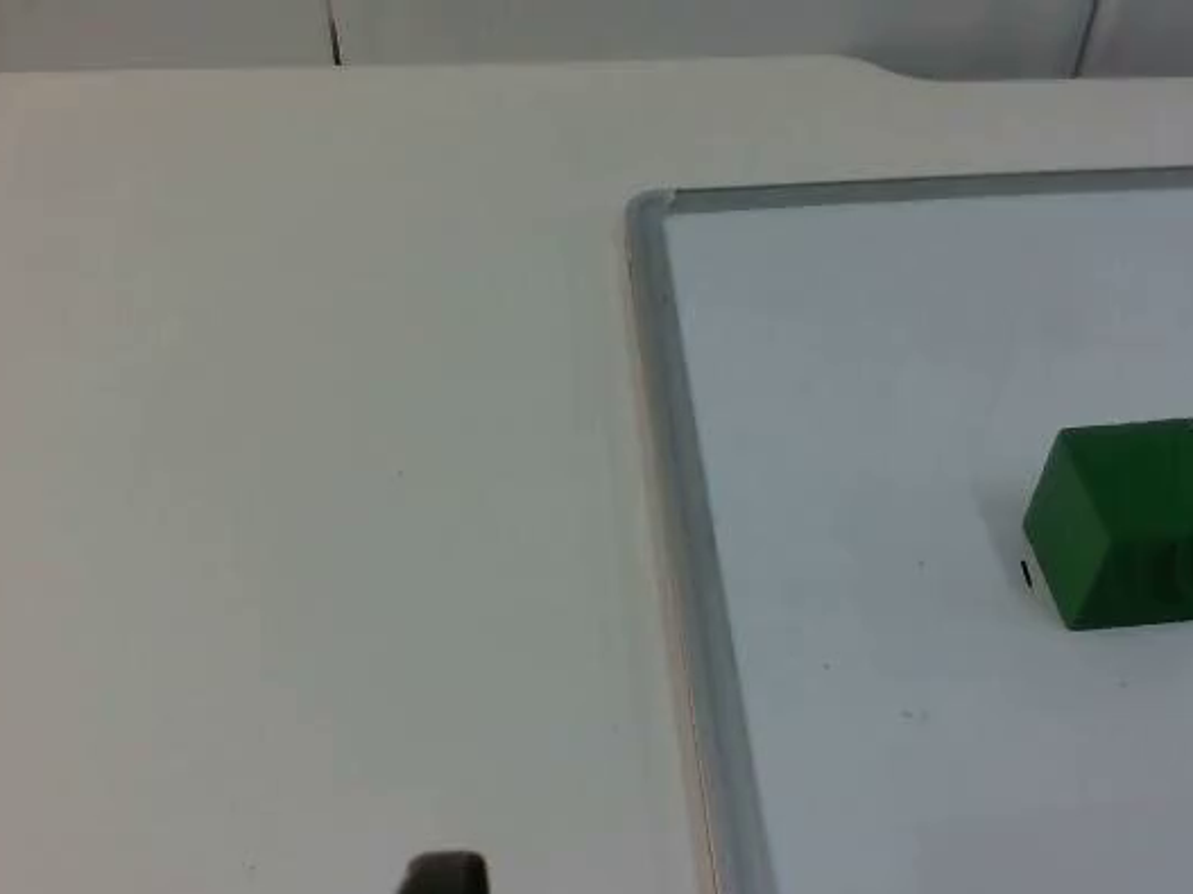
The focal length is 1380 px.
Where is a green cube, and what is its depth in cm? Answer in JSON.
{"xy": [1130, 521], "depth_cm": 43.7}
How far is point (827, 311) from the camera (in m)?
0.59
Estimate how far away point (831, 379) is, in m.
0.56
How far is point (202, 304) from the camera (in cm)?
60.8
